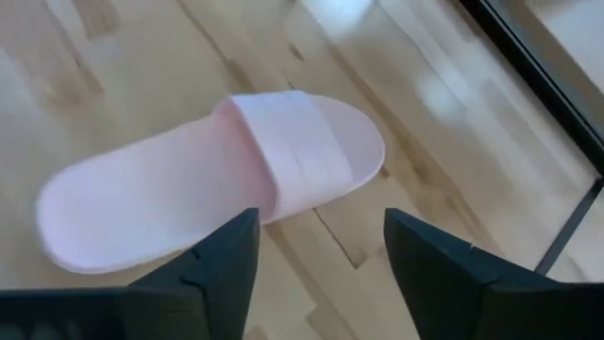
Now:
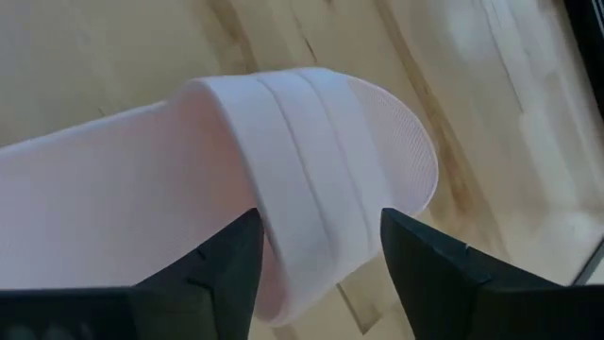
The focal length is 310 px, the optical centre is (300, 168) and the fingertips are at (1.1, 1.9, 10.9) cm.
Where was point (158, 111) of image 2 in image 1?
[205, 123]
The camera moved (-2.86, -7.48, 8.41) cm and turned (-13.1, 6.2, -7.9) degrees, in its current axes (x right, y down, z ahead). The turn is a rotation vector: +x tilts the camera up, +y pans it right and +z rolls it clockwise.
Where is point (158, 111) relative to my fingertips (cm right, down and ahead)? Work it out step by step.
In image 1: (205, 123)
Lens distortion: small
Without the rotation = (205, 123) rotated by (13.1, -6.2, 7.9) degrees = (172, 26)
Disparity in y = 26 - 111 = -85 px
Pixels from centre = 26 - 168 = -142 px
Depth = (focal length × move down - pixels from centre × move ahead) / disparity = (310 × (-7.48) - (-142) × 8.41) / (-85) = (-2318.8 - (-1194.22)) / (-85) = -1124.58 / (-85) = 13.2 cm
Right of the camera = (x - centre x) × depth / focal length = (158 - 300) × 13.2 / 310 = -6.0 cm
Down from the camera = (y - centre y) × depth / focal length = (111 - 168) × 13.2 / 310 = -2.4 cm
From the fingertips = (right, down, depth) - fingertips = (-6.0, -2.4, 13.2) - (1.1, 1.9, 10.9) = (-7.1, -4.3, 2.3) cm
Would closing now pinch that exact spot? no
